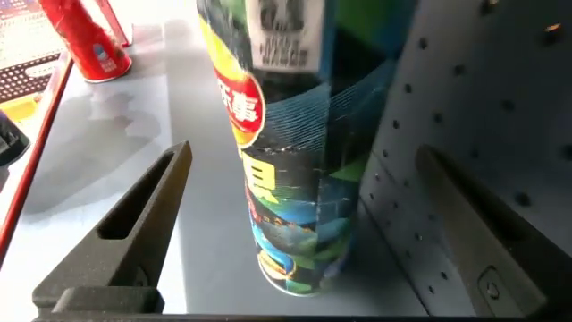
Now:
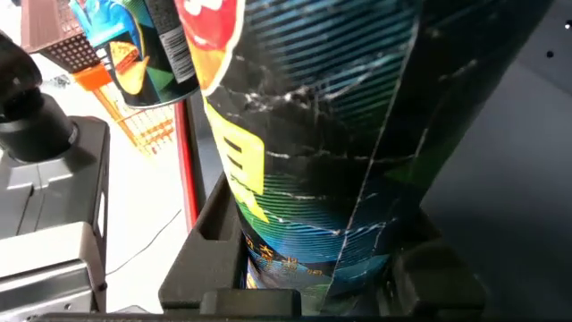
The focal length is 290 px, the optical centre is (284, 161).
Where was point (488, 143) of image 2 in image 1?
hidden
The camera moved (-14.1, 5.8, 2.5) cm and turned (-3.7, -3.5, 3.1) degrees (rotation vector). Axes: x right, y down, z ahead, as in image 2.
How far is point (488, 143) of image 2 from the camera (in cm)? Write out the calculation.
In image 1: hidden, so can't triangulate
Depth ≈ 22.1 cm
